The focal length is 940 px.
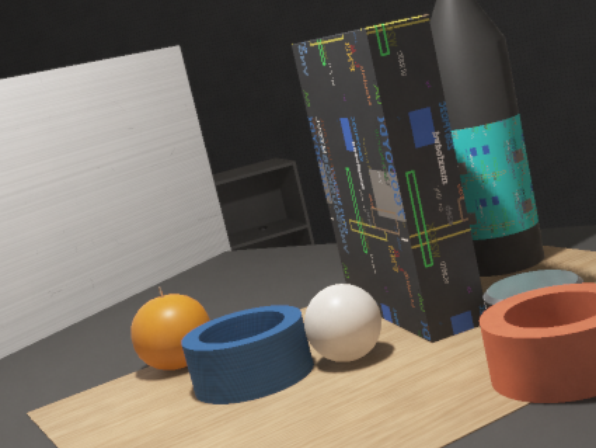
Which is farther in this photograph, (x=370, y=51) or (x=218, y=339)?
(x=218, y=339)

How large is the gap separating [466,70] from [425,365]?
0.315 metres

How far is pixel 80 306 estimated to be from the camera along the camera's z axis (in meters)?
1.202

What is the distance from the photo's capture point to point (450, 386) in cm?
70.5

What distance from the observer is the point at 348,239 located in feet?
3.083

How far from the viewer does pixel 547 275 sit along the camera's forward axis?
2.624ft

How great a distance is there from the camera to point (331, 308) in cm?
78.5

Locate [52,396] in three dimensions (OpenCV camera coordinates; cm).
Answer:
(-23.4, 16.5, 92.0)

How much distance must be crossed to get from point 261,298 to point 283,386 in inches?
12.60

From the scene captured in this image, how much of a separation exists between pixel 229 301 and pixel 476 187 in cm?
33.9

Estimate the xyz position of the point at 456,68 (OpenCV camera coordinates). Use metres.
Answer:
(0.155, -0.153, 0.921)

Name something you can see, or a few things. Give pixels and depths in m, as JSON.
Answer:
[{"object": "box", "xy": [393, 174], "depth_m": 0.786}, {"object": "bottle", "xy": [485, 129], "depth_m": 0.929}]

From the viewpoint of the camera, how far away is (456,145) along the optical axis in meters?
0.944

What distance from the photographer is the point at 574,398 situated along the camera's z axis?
2.062 feet

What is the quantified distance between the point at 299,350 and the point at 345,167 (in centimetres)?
19.0

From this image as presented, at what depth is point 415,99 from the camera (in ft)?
2.554
